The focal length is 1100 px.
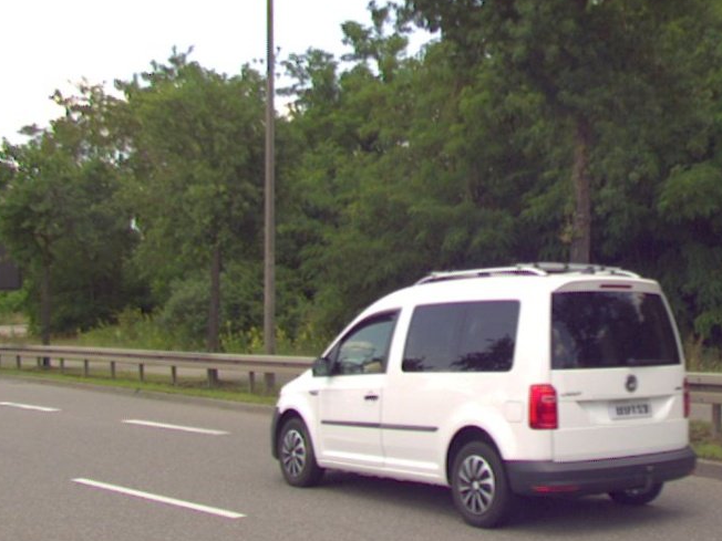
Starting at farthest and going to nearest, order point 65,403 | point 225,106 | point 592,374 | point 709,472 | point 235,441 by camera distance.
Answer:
point 65,403
point 225,106
point 235,441
point 592,374
point 709,472

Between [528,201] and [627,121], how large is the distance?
9.65 metres

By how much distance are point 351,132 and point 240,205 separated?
14.6m

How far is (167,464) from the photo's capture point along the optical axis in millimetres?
12645

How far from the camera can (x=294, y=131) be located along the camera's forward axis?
24756 millimetres

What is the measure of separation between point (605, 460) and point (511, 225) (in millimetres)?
16255

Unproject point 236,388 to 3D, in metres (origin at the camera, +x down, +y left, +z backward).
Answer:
(2.63, 2.74, -25.48)

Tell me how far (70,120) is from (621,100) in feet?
168

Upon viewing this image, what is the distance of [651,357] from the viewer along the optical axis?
21.5ft

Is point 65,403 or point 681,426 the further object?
point 65,403

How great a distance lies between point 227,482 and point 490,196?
14.7 m

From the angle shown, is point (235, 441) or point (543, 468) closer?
point (543, 468)

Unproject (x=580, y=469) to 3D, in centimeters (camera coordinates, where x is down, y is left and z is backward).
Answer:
(124, -142, -695)

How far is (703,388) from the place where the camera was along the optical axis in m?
6.52

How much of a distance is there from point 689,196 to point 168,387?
1394cm

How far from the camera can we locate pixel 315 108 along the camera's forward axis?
3989 cm

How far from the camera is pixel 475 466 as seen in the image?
7.79 meters

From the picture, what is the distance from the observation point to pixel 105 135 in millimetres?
57810

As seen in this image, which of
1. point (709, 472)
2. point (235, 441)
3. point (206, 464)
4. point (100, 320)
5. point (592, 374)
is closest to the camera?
point (709, 472)

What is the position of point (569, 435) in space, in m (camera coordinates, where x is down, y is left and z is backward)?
(1.03, -1.35, -7.00)

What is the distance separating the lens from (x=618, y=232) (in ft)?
69.8

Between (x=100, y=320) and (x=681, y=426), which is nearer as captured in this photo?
(x=681, y=426)

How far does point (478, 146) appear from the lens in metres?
23.1
